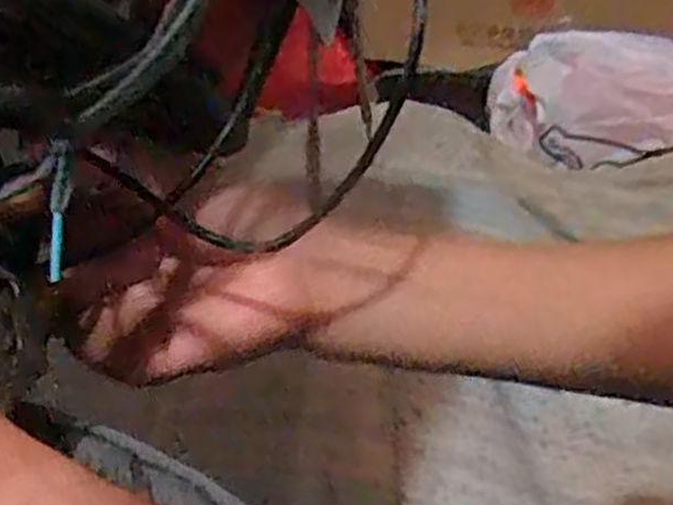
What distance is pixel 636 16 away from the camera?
1229 mm

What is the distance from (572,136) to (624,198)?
0.13m

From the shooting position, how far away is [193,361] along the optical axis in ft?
0.93

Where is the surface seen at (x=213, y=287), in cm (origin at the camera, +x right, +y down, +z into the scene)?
(-4.3, 1.2, 29.1)

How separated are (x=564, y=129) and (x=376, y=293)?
0.81 meters

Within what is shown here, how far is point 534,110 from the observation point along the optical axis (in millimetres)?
1064

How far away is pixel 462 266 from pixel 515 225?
0.65 m

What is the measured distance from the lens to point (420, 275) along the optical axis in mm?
311

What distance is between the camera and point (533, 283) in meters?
0.32

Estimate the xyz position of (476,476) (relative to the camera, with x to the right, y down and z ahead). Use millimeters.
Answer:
(136, 226, 861)

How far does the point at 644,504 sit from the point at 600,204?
1.013ft

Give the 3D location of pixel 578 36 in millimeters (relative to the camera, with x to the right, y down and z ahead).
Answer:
(274, -248, 1099)

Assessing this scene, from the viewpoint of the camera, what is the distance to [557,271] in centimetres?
32.4

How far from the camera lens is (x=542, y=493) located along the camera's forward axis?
85.6 cm

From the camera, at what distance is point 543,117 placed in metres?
1.06

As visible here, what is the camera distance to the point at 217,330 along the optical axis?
286 mm
